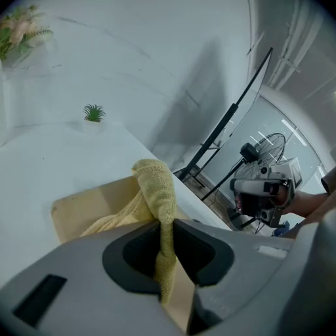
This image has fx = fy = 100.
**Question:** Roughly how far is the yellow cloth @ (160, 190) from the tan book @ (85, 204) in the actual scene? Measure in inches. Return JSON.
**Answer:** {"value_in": 3.5}

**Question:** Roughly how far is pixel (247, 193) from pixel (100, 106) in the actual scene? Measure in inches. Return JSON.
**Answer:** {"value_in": 19.6}

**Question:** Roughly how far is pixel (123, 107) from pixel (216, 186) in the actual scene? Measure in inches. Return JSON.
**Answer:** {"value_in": 54.4}

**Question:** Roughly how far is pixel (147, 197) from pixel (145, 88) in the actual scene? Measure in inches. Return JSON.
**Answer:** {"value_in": 18.3}

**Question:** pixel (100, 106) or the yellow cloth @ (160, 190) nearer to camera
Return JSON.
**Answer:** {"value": "yellow cloth @ (160, 190)"}

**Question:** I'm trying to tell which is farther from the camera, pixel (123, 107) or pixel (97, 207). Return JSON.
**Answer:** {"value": "pixel (123, 107)"}

